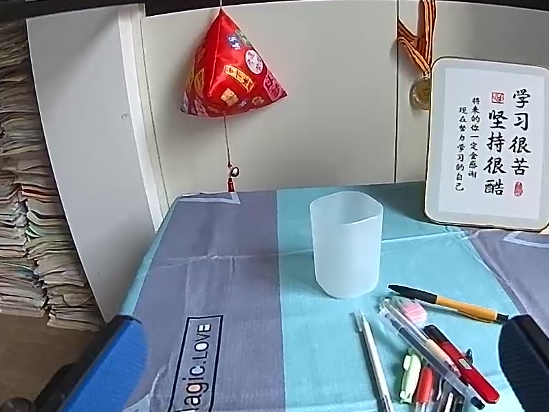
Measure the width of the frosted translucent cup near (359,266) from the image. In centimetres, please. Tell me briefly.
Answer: Something like 7.0 centimeters.
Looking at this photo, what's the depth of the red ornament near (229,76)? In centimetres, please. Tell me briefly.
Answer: 68.3 centimeters.
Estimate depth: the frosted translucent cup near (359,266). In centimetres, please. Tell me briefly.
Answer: Its depth is about 43.9 centimeters.
